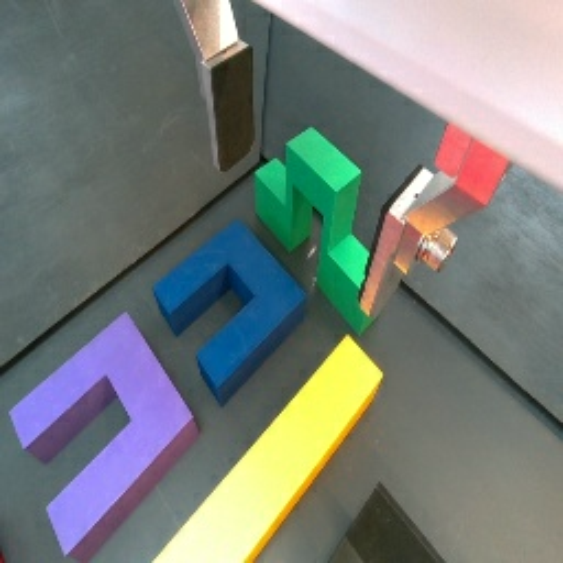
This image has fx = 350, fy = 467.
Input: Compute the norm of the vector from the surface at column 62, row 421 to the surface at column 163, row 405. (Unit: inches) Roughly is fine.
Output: I get 3 inches.
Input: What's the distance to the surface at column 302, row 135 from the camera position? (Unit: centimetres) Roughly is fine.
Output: Estimated at 30 centimetres.
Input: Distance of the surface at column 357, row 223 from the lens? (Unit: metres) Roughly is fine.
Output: I'd say 0.38 metres.
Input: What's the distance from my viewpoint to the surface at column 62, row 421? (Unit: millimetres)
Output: It's roughly 260 millimetres from the lens.
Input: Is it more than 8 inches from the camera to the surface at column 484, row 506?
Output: yes
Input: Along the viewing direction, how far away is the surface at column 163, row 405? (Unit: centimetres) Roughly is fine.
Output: Around 26 centimetres.
